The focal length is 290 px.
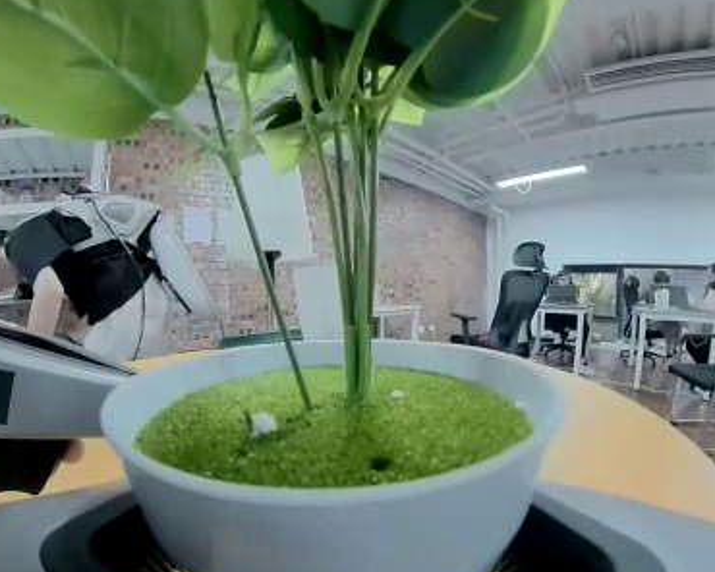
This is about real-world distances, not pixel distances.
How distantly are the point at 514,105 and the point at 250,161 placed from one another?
11.348 ft

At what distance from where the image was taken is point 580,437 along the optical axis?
21.5 cm

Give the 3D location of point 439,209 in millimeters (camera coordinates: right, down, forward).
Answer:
(1194, -1129, 4255)

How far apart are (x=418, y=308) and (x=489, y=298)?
2.82 metres

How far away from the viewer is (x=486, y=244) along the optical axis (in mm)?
5191

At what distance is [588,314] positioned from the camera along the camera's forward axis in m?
3.11

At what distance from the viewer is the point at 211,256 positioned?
2.18 metres

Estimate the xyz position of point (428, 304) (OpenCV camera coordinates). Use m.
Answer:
(0.960, 0.236, 3.952)

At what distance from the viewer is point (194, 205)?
2.10 meters

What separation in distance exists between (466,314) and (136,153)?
15.309 ft

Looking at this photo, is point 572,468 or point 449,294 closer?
point 572,468

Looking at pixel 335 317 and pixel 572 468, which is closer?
pixel 572 468

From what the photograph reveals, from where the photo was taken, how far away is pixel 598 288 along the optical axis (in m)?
3.96

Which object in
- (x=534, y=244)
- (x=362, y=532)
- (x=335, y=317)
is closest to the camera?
(x=362, y=532)

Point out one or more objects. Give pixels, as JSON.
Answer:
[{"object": "white bowl-shaped pot", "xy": [331, 499]}]

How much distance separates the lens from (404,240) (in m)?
3.69

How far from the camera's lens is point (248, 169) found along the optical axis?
458 mm

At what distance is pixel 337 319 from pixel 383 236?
324.2 centimetres
